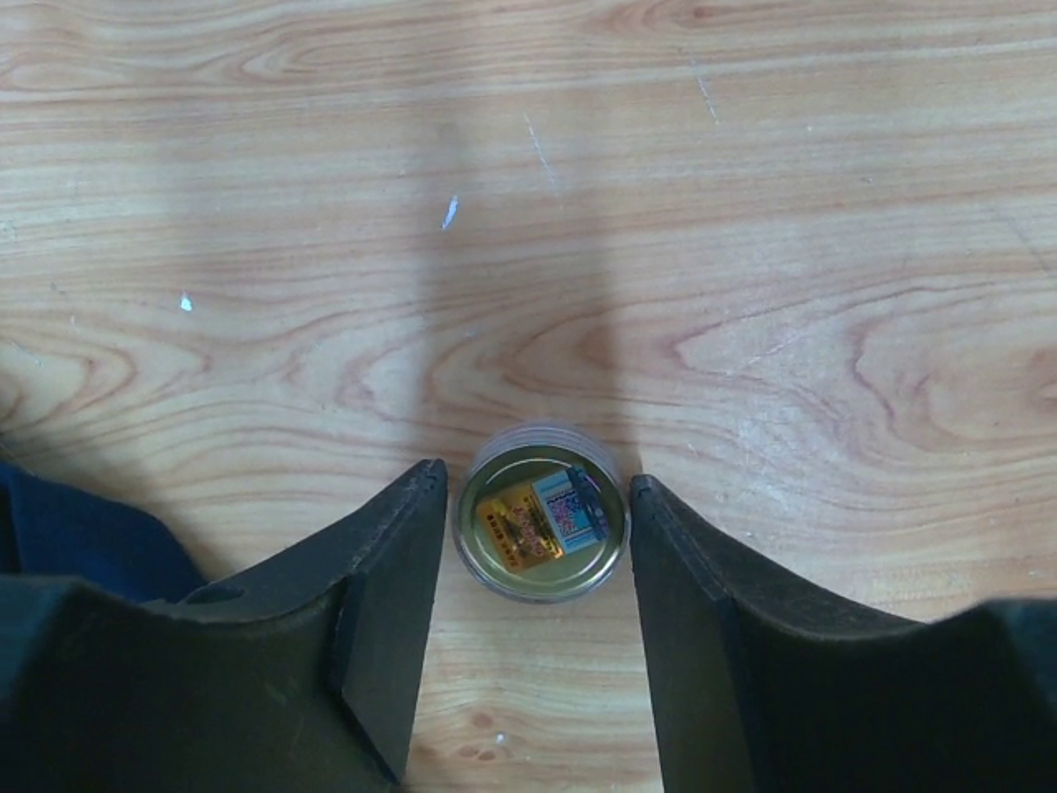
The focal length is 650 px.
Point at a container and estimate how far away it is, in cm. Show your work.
Pixel: (540, 521)
Edges: (541, 423), (541, 602)
Size in pixels = 602 - 423 = 179 px
True size ~ 4.0 cm
Depth = focal length * true size / size in pixels = 650 * 4.0 / 179 = 14.5 cm
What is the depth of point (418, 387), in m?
0.149
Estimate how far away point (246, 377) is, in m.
0.150
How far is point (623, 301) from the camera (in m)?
0.142
